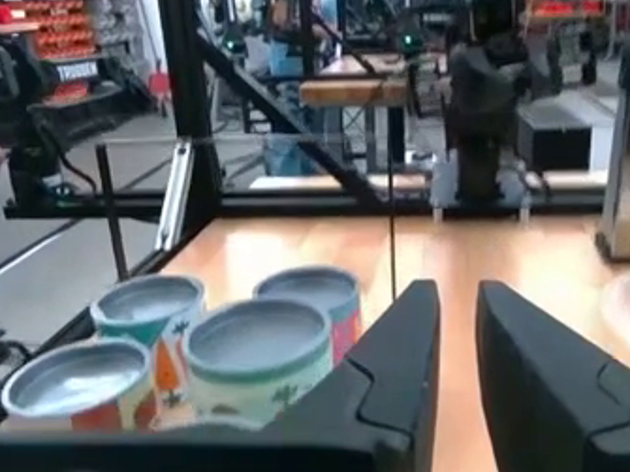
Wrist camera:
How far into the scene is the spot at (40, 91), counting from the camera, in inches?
32.7

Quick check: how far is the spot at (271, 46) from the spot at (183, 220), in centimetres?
181.2

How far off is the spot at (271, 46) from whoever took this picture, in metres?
2.449

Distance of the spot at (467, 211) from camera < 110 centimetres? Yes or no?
yes

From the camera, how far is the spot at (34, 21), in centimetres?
444.4

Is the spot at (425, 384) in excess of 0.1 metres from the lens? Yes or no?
no

